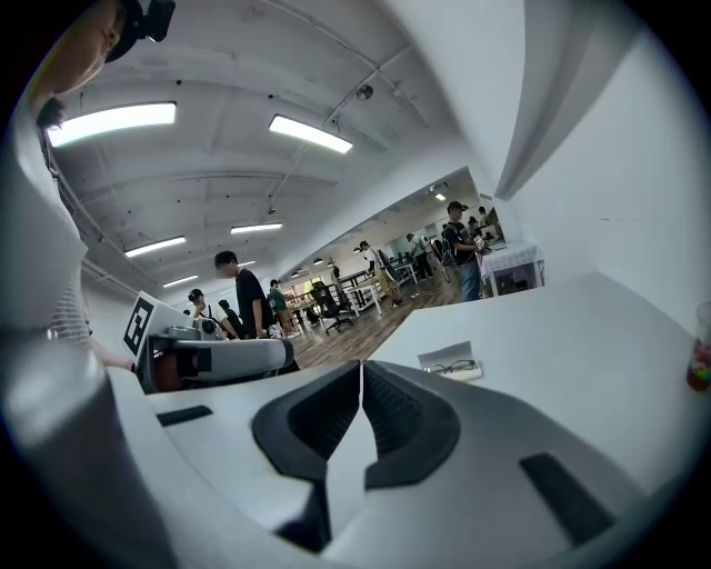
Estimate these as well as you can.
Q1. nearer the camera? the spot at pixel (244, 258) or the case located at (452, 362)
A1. case located at (452, 362)

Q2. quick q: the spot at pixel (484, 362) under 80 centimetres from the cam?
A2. yes

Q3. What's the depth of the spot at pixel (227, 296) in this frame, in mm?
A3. 5171

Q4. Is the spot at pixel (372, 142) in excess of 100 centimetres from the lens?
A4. yes

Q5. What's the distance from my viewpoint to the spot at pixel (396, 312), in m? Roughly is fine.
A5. 3.47

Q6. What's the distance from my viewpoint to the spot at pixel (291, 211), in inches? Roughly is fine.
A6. 193

